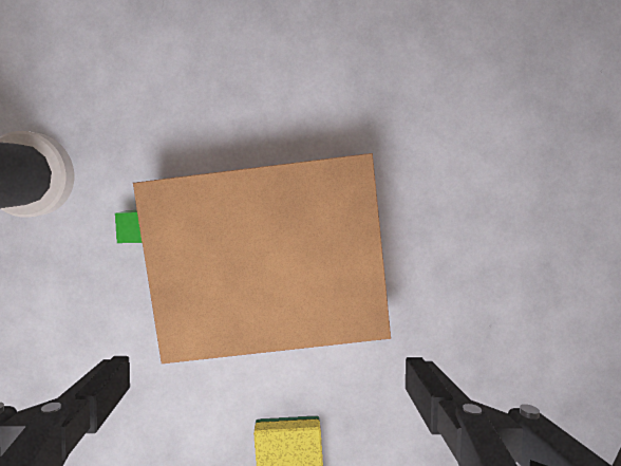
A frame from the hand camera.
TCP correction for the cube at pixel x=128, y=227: left by 153 mm, up by 19 mm
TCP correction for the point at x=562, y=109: right by 296 mm, up by 141 mm
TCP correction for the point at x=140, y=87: left by 146 mm, up by 165 mm
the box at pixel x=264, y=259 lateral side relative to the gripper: left
